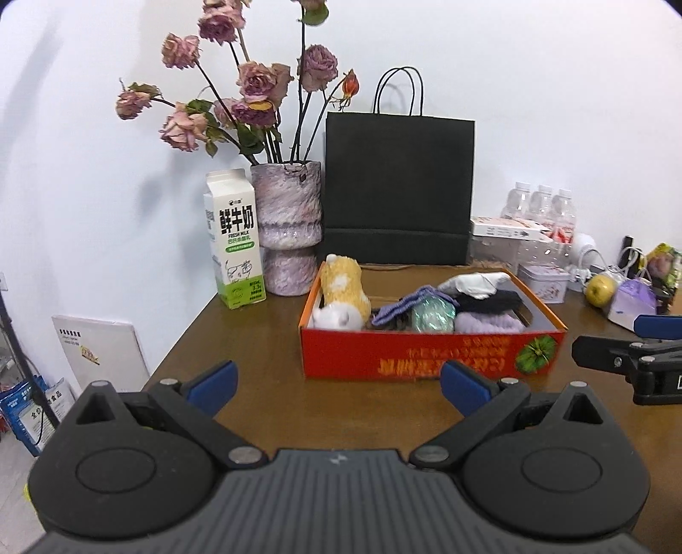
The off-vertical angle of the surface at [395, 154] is 3 deg.
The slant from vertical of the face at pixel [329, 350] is 3 deg.
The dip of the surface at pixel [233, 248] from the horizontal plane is 89 deg.
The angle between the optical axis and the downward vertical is 68 deg.
